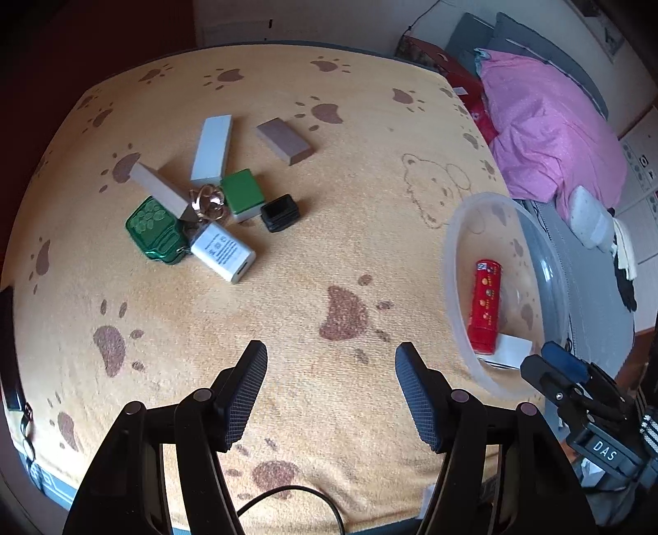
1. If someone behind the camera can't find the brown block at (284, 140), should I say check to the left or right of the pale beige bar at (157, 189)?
right
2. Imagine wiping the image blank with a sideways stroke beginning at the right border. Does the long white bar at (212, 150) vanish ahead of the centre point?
no
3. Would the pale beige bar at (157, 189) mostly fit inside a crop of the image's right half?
no
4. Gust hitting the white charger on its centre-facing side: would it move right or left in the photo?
left
